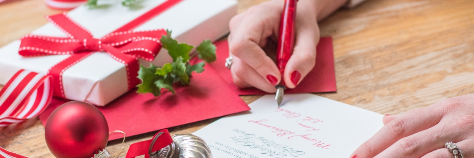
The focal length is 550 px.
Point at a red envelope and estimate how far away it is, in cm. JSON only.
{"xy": [167, 106], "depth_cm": 45.4}
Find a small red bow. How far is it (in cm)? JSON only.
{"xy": [91, 44], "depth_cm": 48.3}
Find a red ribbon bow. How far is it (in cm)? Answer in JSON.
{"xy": [89, 44], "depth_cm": 48.3}
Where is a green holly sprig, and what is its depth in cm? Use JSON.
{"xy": [174, 68], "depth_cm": 46.8}
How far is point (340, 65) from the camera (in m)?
0.503
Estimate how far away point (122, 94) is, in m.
0.477
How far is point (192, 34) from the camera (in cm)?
52.9
